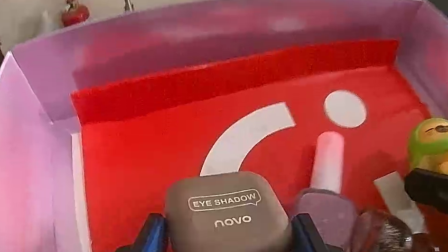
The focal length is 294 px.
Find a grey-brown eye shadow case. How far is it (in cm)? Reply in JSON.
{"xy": [226, 218], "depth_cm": 10.7}
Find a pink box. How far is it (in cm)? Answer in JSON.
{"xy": [8, 176], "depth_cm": 10.9}
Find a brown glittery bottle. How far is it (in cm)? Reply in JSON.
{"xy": [386, 236], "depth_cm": 12.1}
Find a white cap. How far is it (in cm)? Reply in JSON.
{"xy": [325, 165], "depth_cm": 15.4}
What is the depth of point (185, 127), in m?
0.179
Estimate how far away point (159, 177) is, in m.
0.161
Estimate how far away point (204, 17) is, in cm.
15.5
